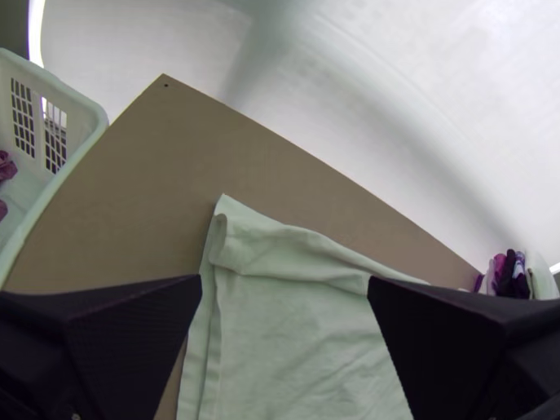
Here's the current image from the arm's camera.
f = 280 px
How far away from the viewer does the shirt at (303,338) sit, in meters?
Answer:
0.326 meters
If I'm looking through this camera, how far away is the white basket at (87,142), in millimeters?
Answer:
309 millimeters
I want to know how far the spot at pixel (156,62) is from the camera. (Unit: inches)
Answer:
18.2 inches
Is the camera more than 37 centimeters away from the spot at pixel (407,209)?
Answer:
Yes
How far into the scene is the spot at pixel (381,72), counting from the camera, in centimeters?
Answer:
42.0 centimeters
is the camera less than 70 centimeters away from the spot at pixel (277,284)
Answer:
Yes
